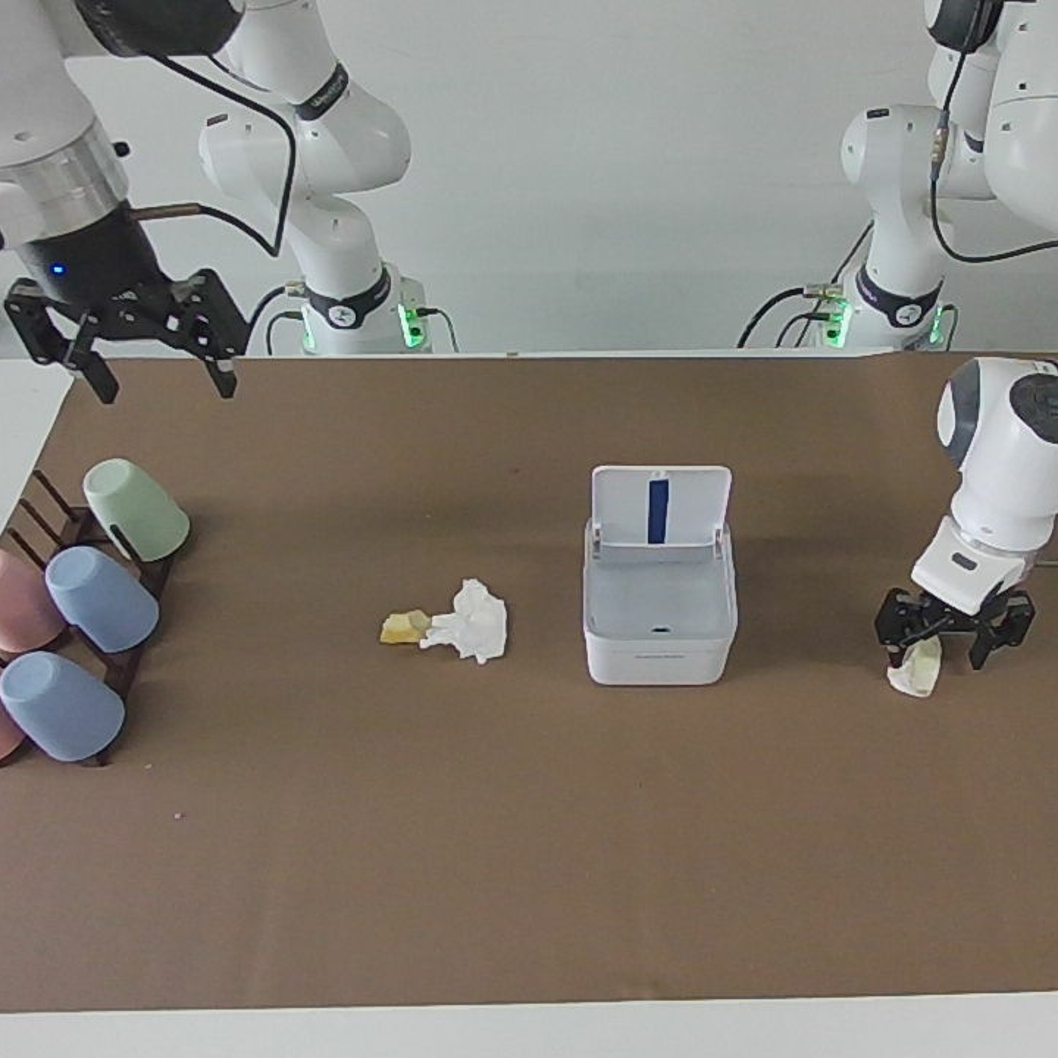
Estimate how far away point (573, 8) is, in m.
1.472
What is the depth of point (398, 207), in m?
1.764
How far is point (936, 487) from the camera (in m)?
1.113
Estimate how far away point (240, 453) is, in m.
1.132
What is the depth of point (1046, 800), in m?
0.888
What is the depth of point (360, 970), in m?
0.792
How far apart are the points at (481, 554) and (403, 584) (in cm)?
9.4
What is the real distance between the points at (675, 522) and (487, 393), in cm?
40.8
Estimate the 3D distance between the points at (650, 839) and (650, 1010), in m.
0.145
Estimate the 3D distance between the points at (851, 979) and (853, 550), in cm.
46.5
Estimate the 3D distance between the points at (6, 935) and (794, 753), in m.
0.742
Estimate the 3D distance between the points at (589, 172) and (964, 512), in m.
1.193
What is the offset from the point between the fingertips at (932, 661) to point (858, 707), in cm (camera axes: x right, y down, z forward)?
-8.1, 4.6, -1.1
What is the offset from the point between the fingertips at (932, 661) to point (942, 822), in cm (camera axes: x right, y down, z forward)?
-1.7, 14.4, -8.0
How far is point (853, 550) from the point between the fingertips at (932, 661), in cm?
16.8
